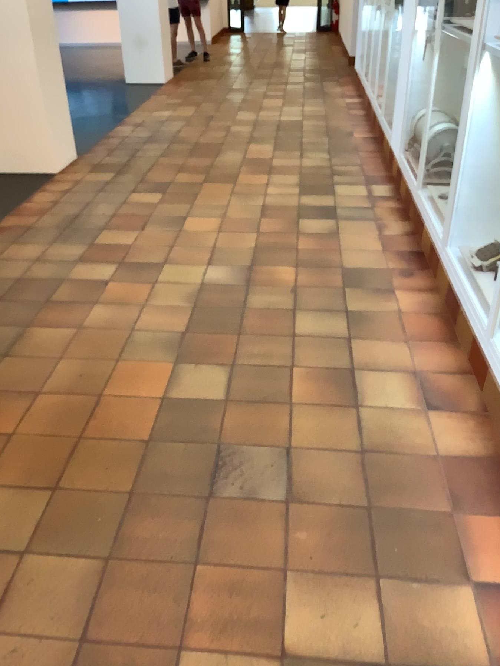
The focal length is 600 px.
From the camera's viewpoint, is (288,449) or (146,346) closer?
(288,449)

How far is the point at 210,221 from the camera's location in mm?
3984

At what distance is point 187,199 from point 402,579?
3293 mm

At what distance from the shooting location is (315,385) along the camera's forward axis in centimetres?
241

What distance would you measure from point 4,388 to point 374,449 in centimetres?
147

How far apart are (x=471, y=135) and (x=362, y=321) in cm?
102

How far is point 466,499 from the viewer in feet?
6.22

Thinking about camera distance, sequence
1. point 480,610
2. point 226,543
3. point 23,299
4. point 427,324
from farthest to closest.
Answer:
1. point 23,299
2. point 427,324
3. point 226,543
4. point 480,610

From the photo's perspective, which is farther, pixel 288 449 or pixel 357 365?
pixel 357 365

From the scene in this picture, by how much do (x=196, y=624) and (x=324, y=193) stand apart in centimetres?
347

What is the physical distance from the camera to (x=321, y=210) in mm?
4139

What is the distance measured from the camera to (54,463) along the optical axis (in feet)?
6.72

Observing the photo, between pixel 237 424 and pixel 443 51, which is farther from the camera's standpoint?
pixel 443 51

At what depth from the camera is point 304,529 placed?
1794 millimetres

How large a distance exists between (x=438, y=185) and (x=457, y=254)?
0.89 m

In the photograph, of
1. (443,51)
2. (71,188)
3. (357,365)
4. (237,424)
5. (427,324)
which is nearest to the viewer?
(237,424)

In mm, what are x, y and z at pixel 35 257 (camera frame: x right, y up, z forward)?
(-1287, 453, 3540)

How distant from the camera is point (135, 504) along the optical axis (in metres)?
1.88

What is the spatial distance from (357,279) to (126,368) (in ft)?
4.54

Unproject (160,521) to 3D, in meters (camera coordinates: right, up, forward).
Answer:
(-0.27, -0.57, 1.82)

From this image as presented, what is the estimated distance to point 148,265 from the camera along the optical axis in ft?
11.1

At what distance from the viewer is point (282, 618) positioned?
1.56m

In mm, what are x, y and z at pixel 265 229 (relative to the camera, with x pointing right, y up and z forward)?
(102, 670, 3849)
